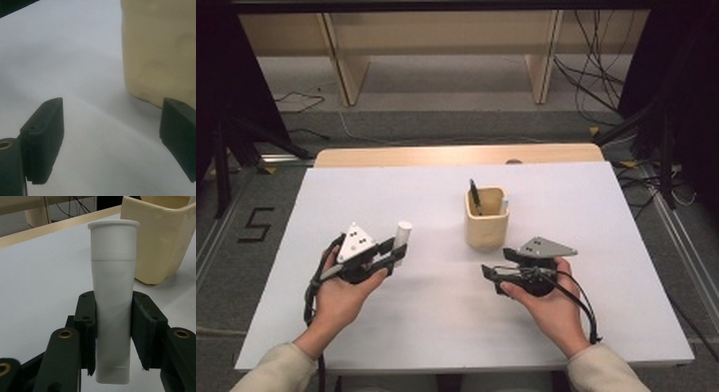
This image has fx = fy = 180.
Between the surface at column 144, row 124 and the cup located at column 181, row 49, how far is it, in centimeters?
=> 8.0cm
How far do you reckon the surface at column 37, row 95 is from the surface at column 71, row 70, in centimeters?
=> 5.9cm
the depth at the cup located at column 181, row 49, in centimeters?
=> 12.3cm
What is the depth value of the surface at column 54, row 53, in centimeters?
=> 28.9cm
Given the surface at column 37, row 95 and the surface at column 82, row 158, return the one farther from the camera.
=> the surface at column 37, row 95
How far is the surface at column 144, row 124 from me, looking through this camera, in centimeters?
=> 17.4cm
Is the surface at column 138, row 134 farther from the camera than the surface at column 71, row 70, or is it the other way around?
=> the surface at column 71, row 70
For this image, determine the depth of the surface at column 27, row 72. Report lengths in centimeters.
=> 26.3cm
